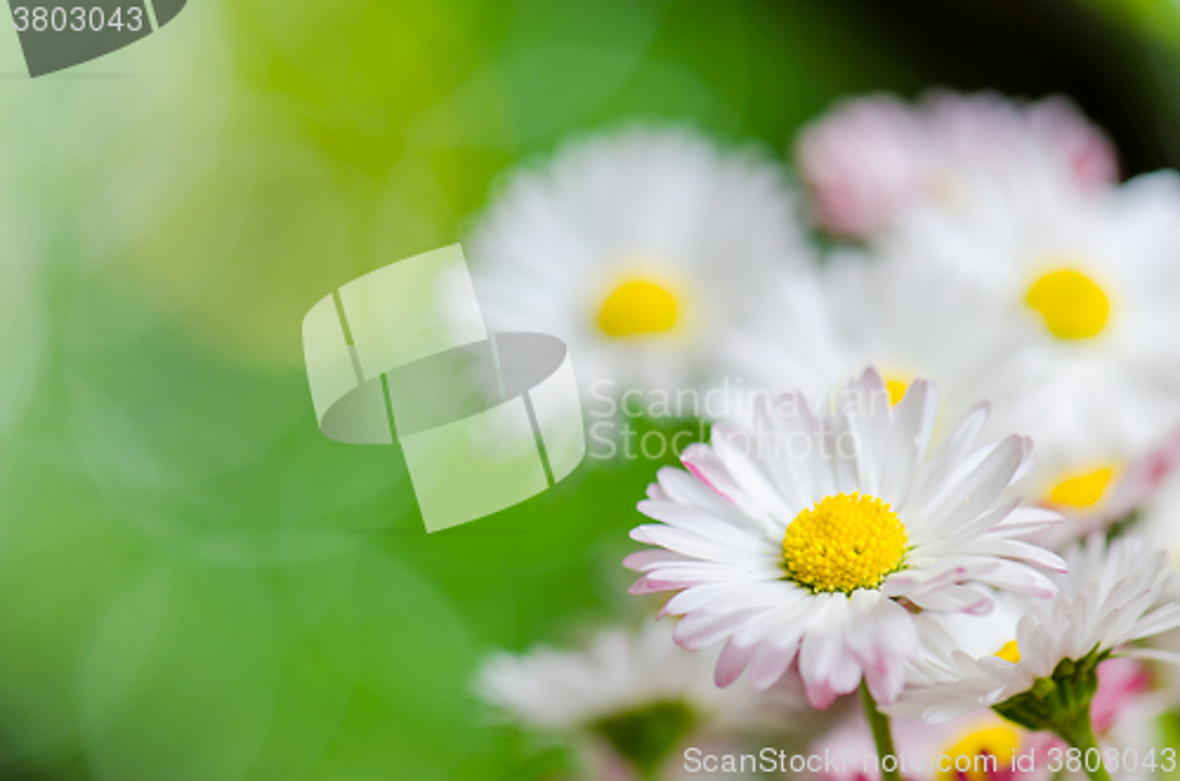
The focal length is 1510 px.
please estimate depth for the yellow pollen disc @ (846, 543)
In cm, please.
10.5 cm
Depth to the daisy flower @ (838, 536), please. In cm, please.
10.6 cm
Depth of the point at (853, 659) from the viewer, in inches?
3.6 in
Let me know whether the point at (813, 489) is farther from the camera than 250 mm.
no
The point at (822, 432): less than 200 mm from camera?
yes
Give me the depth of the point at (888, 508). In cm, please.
10.8 cm
